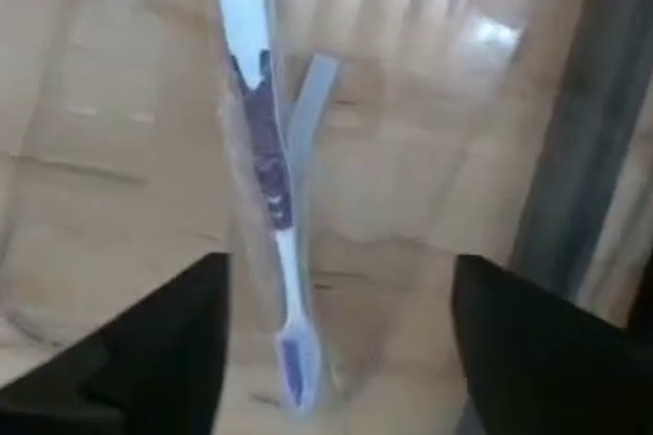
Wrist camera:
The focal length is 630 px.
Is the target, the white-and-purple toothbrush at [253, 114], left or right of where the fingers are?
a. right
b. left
b.
